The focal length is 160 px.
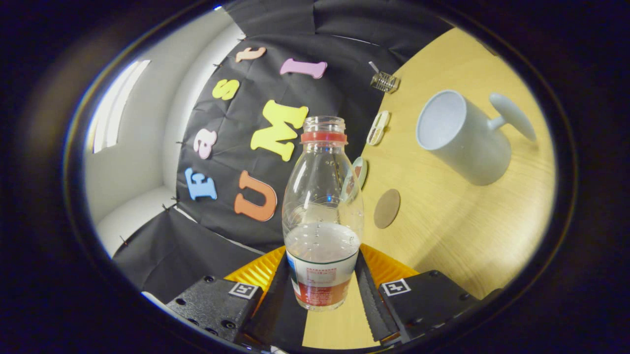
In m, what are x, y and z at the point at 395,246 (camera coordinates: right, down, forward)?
(0.171, 0.165, 0.311)

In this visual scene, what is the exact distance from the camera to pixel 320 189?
98 mm

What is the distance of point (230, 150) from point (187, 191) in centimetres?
63.0

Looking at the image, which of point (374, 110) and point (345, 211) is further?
point (374, 110)

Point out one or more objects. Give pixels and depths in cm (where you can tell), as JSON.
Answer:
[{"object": "cup", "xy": [462, 137]}, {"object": "open bottle", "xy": [322, 216], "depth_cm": 9.7}]

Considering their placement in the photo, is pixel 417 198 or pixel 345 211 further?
pixel 417 198

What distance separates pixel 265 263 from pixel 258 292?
3.9 cm

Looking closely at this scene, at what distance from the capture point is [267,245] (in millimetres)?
1032

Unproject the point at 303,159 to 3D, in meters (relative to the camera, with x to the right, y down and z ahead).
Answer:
(-0.011, -0.018, 0.105)

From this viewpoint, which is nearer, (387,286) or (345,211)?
(387,286)

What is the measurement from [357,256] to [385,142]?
0.588 metres

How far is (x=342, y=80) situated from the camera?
704 mm

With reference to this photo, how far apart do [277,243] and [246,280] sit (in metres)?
1.059

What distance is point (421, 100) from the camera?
405mm

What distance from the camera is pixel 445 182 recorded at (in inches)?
9.71

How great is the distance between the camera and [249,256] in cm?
90.5

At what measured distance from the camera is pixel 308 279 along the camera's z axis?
0.103m

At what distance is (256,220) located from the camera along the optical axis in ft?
3.251
